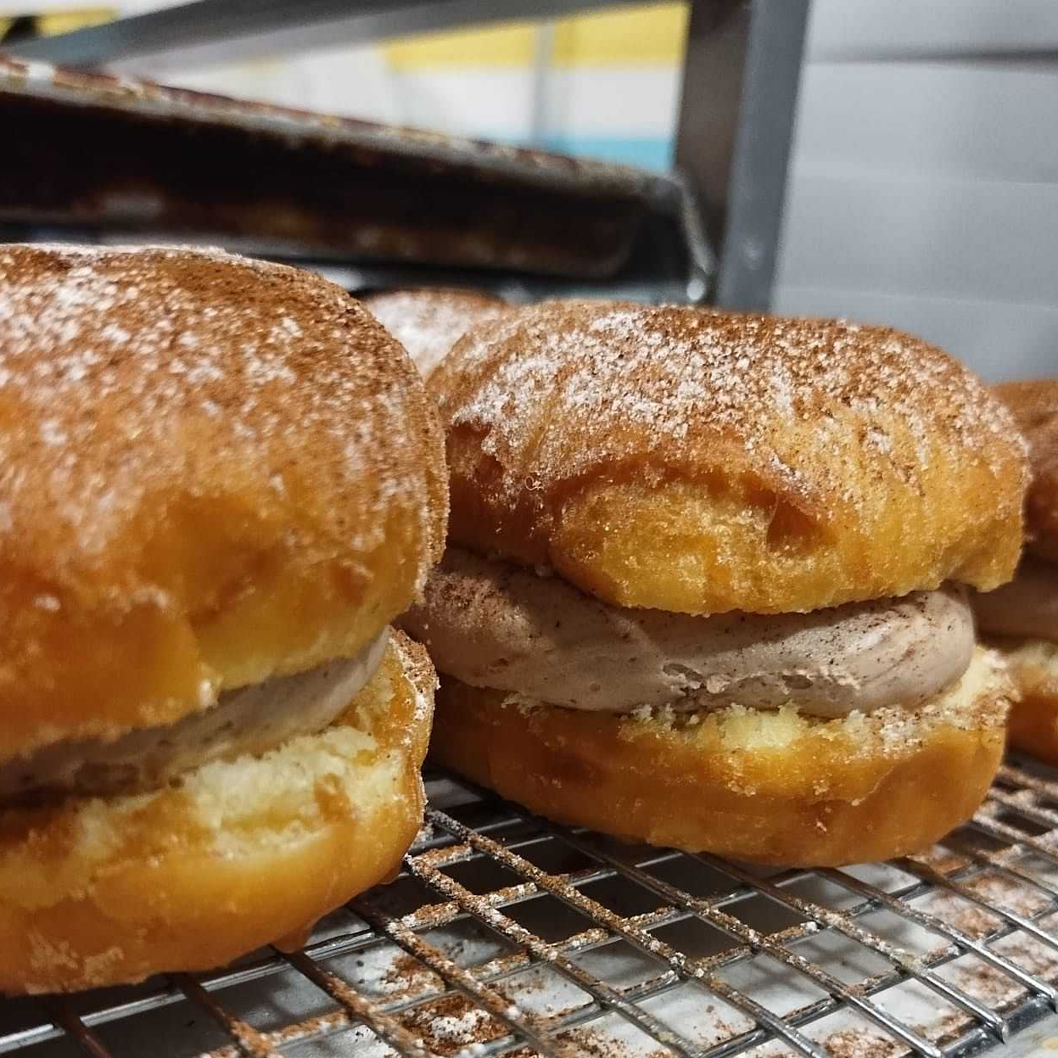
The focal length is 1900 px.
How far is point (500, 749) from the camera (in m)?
0.304
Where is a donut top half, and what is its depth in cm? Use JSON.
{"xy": [714, 510], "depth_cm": 27.4}
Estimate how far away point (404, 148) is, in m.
0.359
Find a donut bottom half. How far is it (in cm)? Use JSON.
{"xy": [741, 771], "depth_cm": 28.5}
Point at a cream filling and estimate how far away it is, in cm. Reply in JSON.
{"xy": [685, 649], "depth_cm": 28.5}
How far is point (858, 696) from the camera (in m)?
0.289
